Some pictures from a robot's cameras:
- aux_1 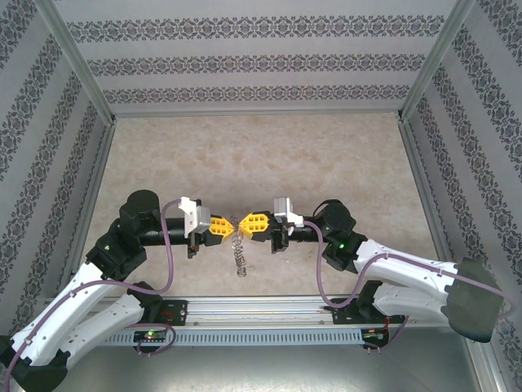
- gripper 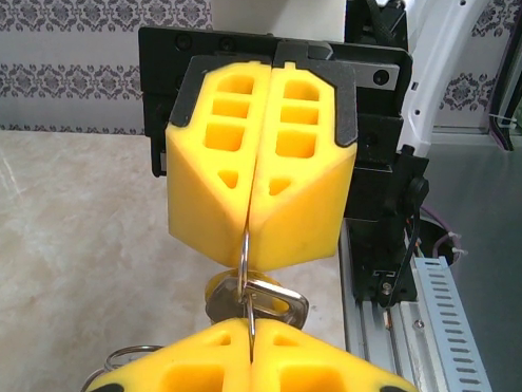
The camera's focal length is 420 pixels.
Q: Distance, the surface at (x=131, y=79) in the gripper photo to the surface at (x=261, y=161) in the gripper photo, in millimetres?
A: 754 mm.
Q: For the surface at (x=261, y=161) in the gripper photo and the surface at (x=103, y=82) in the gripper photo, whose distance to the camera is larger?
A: The surface at (x=103, y=82) in the gripper photo.
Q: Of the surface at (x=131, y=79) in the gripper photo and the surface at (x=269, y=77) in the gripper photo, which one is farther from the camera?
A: The surface at (x=131, y=79) in the gripper photo.
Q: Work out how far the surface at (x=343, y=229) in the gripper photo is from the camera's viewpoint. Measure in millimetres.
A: 558 mm.
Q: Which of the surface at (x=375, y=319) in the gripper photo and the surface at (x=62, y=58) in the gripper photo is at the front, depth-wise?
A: The surface at (x=375, y=319) in the gripper photo.
